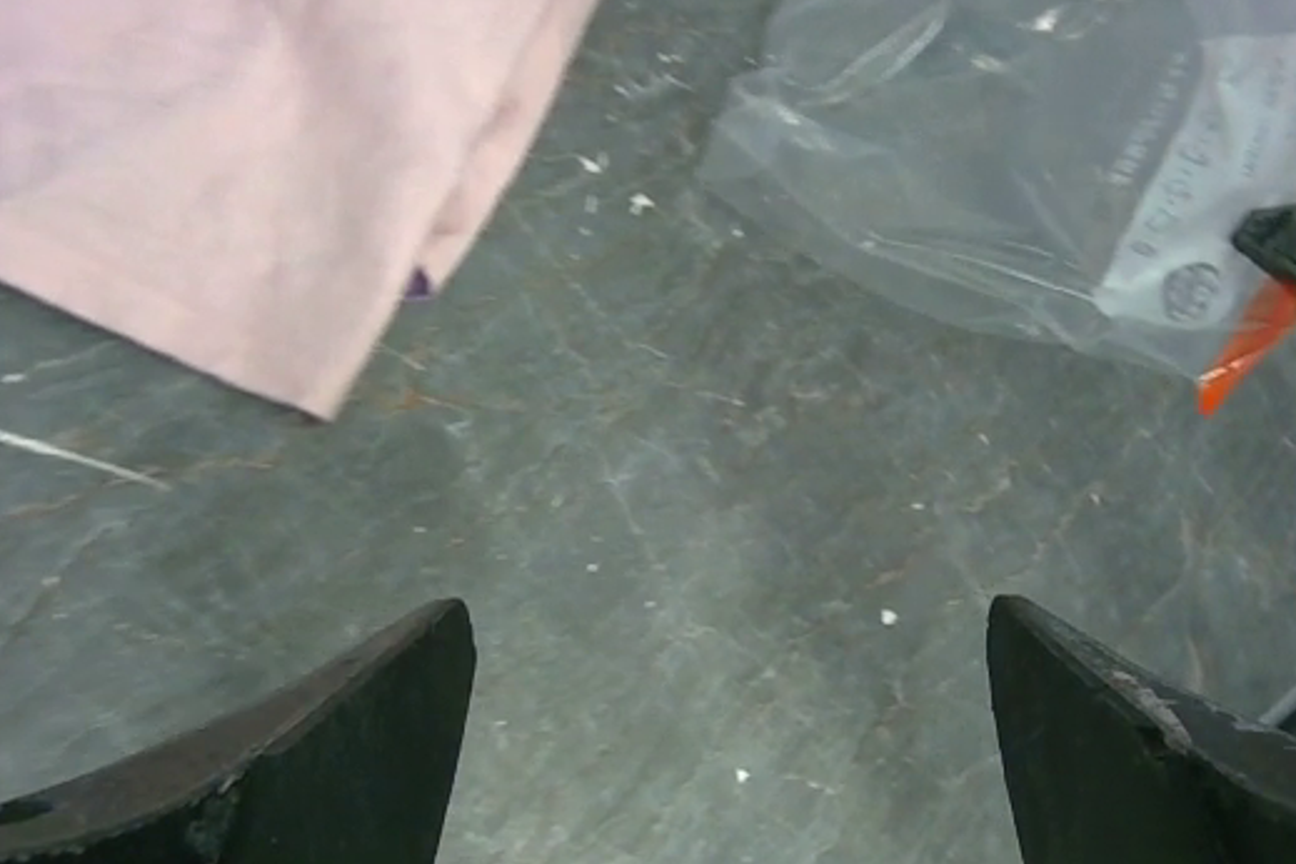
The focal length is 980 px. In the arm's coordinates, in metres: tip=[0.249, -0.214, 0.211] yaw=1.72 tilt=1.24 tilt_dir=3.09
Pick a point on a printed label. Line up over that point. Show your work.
Printed label: pixel (1242, 151)
Spot straight below the gripper: (426, 714)
Error right in the image ≈ 0.237 m
Error up in the image ≈ 0.195 m
Image right, in the arm's axes = (cos(yaw), sin(yaw)) = (cos(1.72), sin(1.72)) = (-0.149, 0.989)
Image up, in the arm's axes = (-sin(yaw), cos(yaw)) = (-0.989, -0.149)
Move = error right × image right + error up × image up = 0.237 × (-0.149, 0.989) + 0.195 × (-0.989, -0.149) = (-0.228, 0.205) m
New position = tip + move = (0.249, -0.214) + (-0.228, 0.205) = (0.021, -0.009) m
Distance to move = √((-0.228)² + 0.205²) = 0.307 m
Lined up already (within 0.02 m)? 0.307 ≥ 0.02, so no
